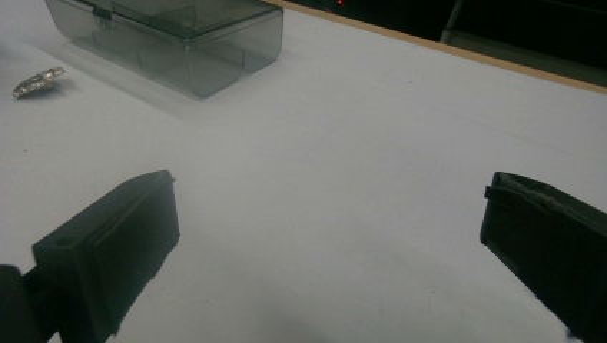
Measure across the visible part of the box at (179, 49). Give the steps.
Physical span ≈ 18.9 cm
Opposite edges: (82, 49), (281, 49)
Span in pixels = 281 - 82 = 199 px
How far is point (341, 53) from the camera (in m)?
0.35
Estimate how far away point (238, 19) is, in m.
0.25
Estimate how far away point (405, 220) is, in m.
0.18
